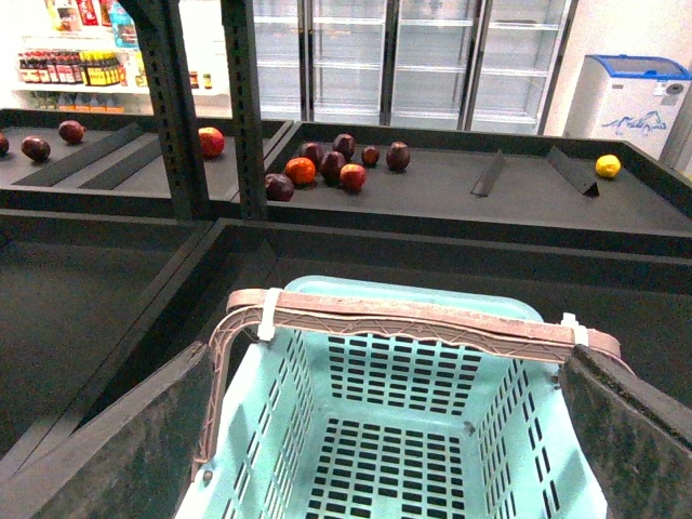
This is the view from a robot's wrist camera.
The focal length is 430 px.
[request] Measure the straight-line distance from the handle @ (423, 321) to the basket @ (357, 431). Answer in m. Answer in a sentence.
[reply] The estimated distance from the basket @ (357, 431) to the handle @ (423, 321) is 0.33 m.
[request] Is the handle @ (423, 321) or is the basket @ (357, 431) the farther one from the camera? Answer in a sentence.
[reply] In terms of distance to the camera, between the handle @ (423, 321) and the basket @ (357, 431) the larger belongs to the basket.
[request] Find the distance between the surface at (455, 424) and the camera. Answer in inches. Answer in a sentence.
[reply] From the viewpoint of this photo, the surface at (455, 424) is 22 in away.
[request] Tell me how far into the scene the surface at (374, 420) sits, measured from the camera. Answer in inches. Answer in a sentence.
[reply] From the viewpoint of this photo, the surface at (374, 420) is 22 in away.
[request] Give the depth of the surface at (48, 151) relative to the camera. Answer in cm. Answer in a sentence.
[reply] The z-distance from the camera to the surface at (48, 151) is 137 cm.
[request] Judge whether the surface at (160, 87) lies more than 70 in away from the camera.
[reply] no
